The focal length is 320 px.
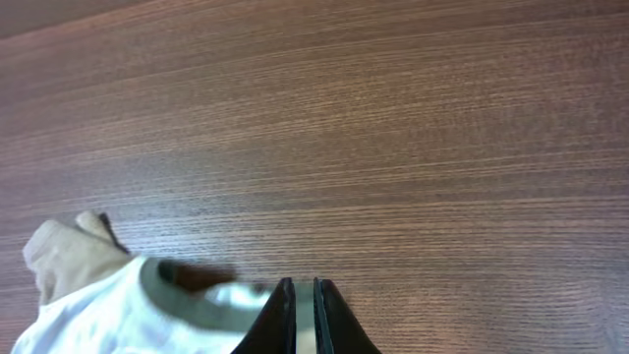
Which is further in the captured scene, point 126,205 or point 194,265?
point 126,205

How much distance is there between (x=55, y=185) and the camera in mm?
263

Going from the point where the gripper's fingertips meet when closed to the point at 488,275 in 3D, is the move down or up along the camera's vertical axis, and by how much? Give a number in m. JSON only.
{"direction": "down", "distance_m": 0.019}

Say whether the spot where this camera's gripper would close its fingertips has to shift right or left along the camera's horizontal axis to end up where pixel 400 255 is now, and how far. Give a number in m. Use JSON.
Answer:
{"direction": "right", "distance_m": 0.052}

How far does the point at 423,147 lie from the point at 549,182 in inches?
2.83

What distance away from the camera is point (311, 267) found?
194 mm

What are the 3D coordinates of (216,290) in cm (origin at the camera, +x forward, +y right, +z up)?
(20.2, -6.0, -7.3)

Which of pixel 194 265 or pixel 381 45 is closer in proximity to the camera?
pixel 194 265

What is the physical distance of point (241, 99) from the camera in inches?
9.79

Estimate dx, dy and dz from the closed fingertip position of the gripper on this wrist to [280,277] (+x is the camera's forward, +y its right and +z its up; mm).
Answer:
(101, -19, -28)

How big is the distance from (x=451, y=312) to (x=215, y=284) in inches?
5.53

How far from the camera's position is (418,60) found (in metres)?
0.225

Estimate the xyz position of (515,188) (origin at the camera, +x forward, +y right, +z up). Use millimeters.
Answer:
(183, 118, -7)

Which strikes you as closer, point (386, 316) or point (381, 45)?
point (386, 316)

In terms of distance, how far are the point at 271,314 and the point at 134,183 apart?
0.219 metres

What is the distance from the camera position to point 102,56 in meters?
0.305

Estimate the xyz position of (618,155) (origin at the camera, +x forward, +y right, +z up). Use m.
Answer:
(0.176, 0.171, 0.011)

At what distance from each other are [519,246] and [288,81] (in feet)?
0.612

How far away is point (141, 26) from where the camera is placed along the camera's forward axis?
1.008 ft

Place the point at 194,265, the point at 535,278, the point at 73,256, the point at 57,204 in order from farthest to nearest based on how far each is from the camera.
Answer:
1. the point at 57,204
2. the point at 73,256
3. the point at 194,265
4. the point at 535,278

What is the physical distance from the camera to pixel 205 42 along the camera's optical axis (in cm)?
27.9

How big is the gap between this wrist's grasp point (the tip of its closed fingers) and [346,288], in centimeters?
9.7

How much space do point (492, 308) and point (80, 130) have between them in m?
0.338

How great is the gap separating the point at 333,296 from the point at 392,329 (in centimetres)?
11.5

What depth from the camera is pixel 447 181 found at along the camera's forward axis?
0.193m

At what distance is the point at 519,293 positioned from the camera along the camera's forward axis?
165 mm

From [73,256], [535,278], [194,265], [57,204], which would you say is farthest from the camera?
[57,204]
